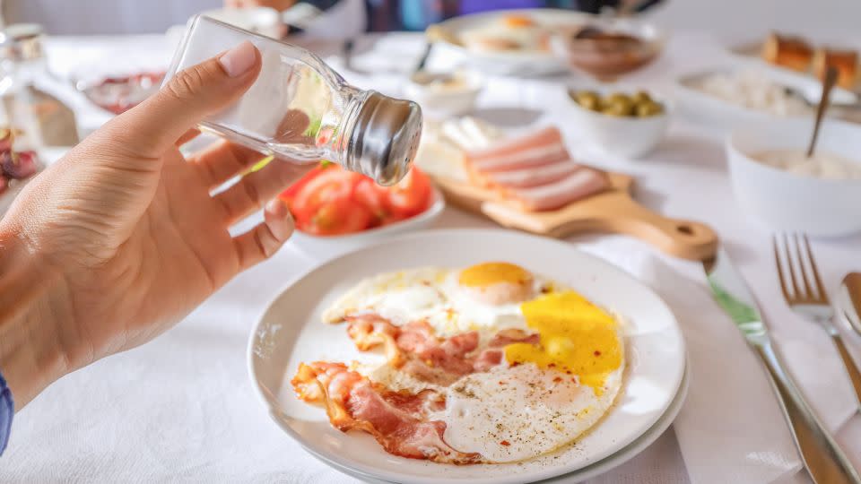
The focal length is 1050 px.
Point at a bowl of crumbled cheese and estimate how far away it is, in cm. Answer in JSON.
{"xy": [751, 97], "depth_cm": 111.9}
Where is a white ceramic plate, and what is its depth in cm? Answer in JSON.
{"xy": [514, 56], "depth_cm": 122.9}
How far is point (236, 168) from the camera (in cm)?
84.0
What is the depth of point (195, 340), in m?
0.78
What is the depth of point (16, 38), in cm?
107.5
